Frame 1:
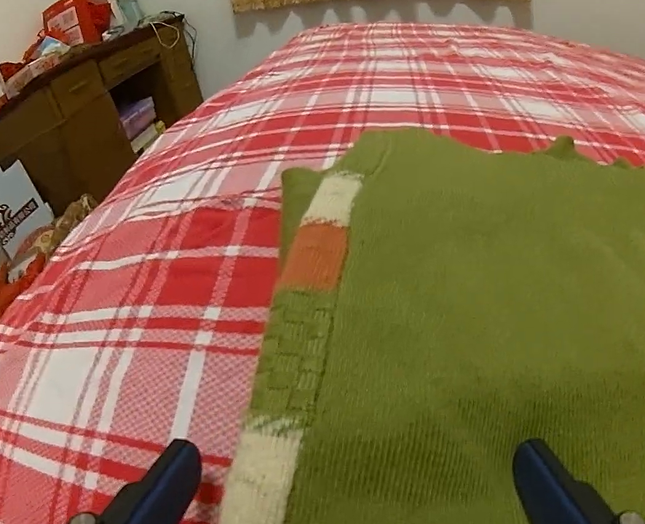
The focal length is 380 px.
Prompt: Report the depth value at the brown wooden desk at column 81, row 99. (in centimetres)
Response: ~113.0 cm

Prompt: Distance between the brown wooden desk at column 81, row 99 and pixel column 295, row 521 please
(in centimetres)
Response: ~157.3 cm

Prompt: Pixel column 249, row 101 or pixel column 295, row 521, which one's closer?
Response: pixel column 295, row 521

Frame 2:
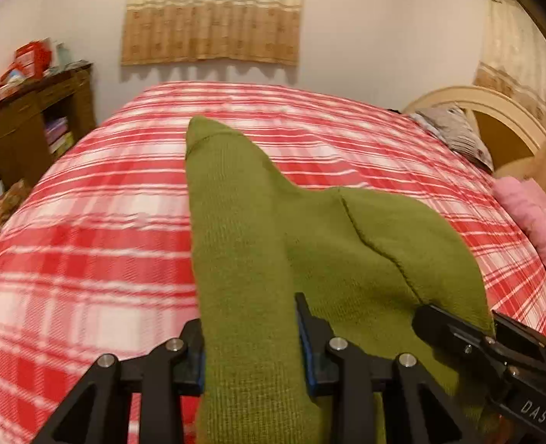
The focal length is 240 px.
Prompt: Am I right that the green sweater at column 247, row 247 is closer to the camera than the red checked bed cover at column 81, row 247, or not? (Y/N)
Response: Y

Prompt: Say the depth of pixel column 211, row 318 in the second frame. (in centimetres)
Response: ~8.0 cm

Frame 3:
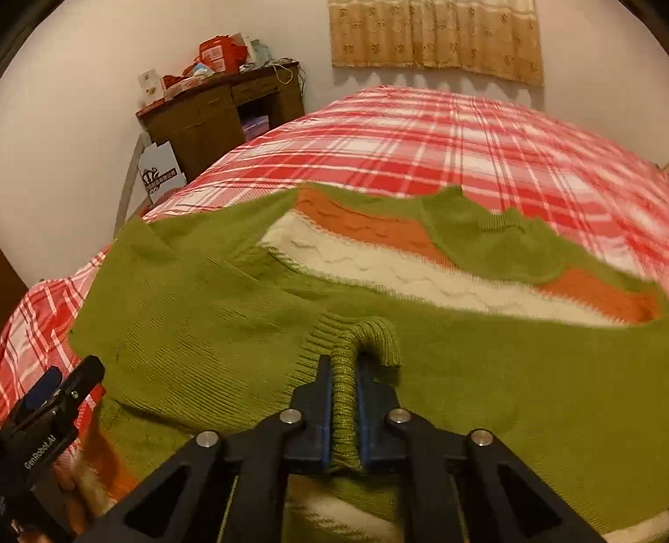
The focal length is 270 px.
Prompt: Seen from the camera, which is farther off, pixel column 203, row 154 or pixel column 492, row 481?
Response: pixel column 203, row 154

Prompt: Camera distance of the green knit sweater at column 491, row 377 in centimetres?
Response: ~10.6 cm

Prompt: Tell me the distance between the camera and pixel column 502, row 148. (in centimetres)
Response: ~35.0 cm

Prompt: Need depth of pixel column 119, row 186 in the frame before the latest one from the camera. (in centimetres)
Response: ~28.4 cm

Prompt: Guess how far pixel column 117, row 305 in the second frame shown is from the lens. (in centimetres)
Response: ~16.0 cm

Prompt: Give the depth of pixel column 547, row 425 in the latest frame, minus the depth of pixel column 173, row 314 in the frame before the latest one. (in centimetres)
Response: -9.0 cm

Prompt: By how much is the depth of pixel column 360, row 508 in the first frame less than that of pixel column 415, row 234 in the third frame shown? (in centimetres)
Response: 11.4 cm

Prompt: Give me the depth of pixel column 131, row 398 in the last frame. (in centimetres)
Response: ~10.6 cm

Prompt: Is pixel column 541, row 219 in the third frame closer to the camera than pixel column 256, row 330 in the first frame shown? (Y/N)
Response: N

